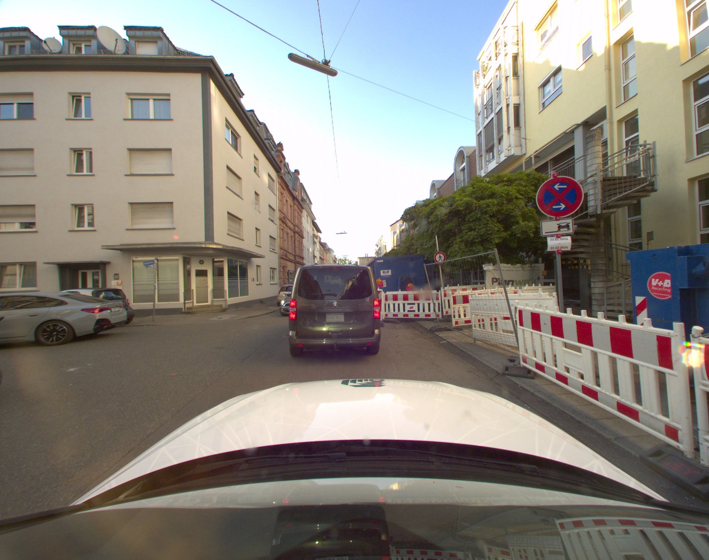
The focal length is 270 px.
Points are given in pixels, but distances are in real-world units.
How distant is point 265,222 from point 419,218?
51.3 feet

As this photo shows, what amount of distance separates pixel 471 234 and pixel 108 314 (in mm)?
11217

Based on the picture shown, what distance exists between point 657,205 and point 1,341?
16.0 m

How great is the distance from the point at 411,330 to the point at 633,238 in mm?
8741

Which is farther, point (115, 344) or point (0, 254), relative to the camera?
point (0, 254)

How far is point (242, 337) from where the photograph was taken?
7387 millimetres

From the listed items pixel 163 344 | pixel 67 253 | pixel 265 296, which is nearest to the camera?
pixel 163 344

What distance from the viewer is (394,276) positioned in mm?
11431

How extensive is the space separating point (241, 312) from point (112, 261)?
6.59 metres

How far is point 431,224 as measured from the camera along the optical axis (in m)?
9.92

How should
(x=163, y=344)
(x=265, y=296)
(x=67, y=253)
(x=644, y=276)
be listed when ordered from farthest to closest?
(x=265, y=296) → (x=67, y=253) → (x=163, y=344) → (x=644, y=276)

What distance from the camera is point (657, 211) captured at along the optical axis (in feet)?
27.5

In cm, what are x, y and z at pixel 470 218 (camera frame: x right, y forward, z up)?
(370, 885, 199)

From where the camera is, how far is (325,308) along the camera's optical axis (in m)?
5.08

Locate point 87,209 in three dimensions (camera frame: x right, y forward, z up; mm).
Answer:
(-13702, 13387, 3421)

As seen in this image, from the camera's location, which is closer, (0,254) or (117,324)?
(117,324)

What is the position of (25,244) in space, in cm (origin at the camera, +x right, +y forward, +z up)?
(-1636, 1301, 167)

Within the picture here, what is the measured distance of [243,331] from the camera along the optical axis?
8490 millimetres

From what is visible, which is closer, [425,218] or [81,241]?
[425,218]

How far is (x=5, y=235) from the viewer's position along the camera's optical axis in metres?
13.0

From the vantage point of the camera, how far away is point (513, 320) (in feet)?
14.2

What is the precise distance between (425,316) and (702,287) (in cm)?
696

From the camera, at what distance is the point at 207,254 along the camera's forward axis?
1415 cm
